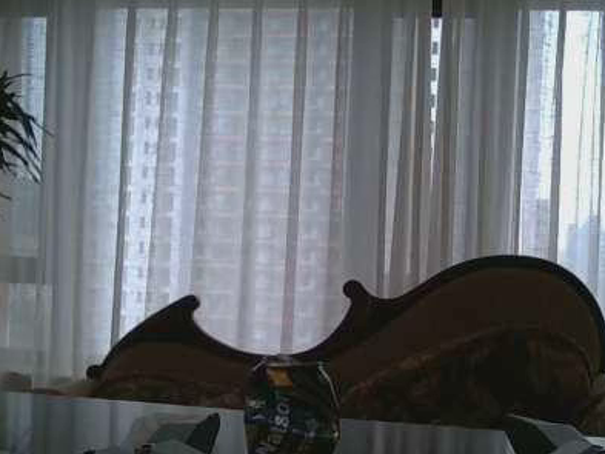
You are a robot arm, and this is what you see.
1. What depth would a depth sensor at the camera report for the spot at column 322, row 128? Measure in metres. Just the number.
2.60
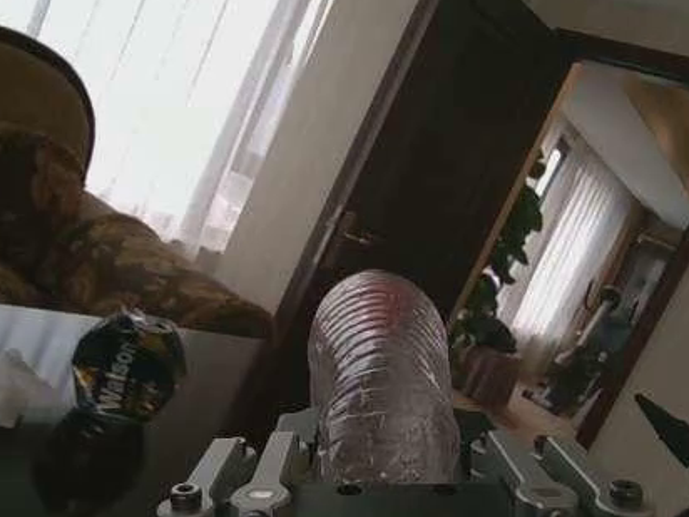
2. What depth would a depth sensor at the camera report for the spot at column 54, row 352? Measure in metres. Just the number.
0.67
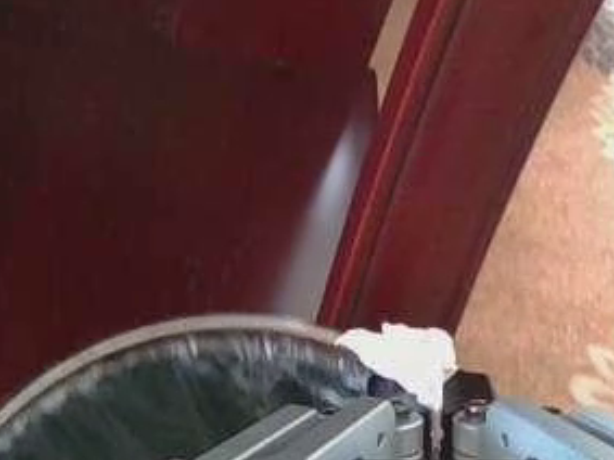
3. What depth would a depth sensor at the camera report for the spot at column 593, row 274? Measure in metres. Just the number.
0.79
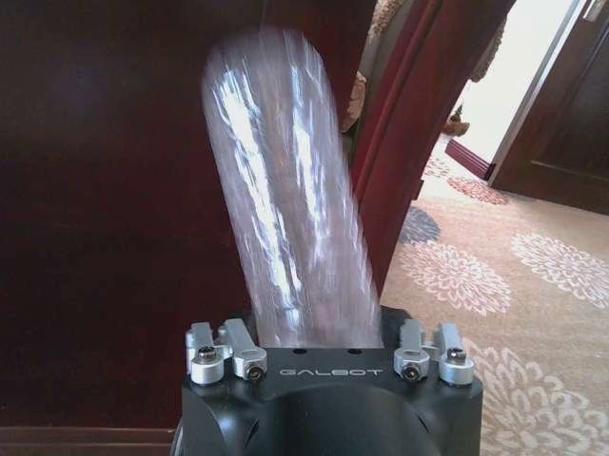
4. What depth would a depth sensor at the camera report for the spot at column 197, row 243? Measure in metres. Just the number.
0.79
